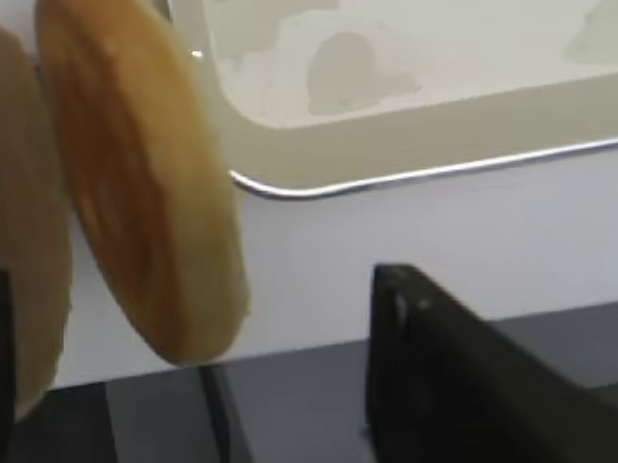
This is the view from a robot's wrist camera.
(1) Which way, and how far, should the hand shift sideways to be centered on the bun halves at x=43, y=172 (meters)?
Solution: left by 0.035
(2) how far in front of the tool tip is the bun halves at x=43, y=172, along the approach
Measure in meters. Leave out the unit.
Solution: 0.092
